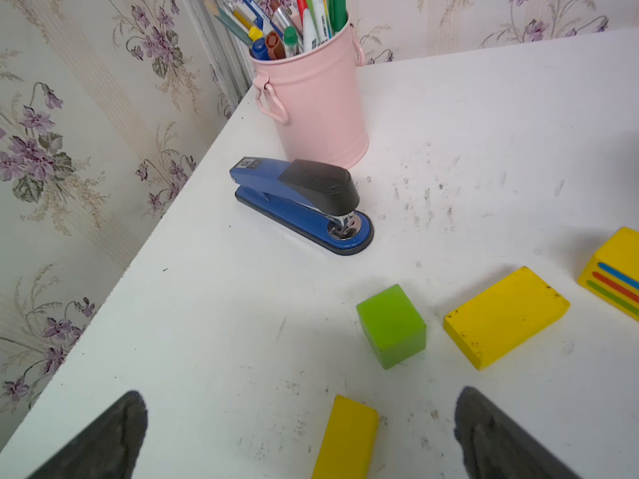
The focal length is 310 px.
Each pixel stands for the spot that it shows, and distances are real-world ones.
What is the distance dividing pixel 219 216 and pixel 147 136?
169 millimetres

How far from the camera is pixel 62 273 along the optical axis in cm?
30.6

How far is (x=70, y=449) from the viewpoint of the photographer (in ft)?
0.225

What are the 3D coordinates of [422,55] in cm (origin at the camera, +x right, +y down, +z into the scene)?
(14.3, -24.1, 43.6)

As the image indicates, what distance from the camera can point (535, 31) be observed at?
38.7 centimetres

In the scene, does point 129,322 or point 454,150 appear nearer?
point 129,322

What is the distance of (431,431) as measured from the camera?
6.87 inches

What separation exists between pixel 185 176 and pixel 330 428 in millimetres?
391

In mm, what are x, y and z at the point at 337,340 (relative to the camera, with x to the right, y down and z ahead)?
(11, 64, 215)

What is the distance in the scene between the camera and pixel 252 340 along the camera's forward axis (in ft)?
0.754

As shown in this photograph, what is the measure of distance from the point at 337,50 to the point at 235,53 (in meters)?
0.318

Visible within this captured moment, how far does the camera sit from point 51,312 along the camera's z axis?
0.985ft

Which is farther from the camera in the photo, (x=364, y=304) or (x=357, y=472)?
(x=364, y=304)

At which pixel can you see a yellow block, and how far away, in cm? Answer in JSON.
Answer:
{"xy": [343, 451], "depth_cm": 16.7}

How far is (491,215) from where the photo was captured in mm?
245

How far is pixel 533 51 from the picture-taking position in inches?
14.11

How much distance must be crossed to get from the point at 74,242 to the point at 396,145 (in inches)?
13.74

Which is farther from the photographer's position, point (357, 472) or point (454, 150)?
point (454, 150)
